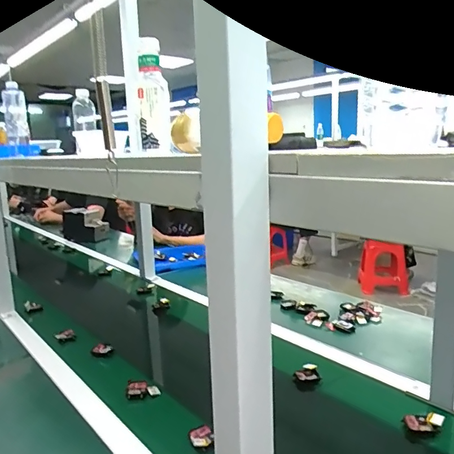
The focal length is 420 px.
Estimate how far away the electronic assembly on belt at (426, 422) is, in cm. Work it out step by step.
Opposite edges: (402, 421), (444, 421)
Real span: about 6.4 cm
Span in the image = 444 - 402 = 42 px
Depth = focal length * real span / span in the image = 420 * 6.4 / 42 = 64.0 cm
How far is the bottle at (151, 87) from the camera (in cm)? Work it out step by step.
Opposite edges: (150, 37), (156, 150)
Real span: about 20.3 cm
Span in the image = sqrt((156 - 150)^2 + (150 - 37)^2) = 113 px
Depth = focal length * real span / span in the image = 420 * 20.3 / 113 = 75.5 cm
